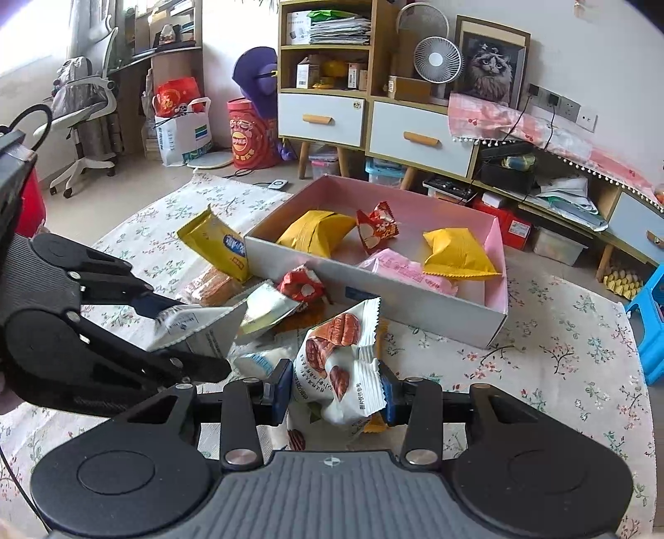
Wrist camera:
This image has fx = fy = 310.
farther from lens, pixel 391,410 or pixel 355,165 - Pixel 355,165
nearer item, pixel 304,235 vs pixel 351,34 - Pixel 304,235
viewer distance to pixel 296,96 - 39.6 inches
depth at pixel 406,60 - 33.9 inches
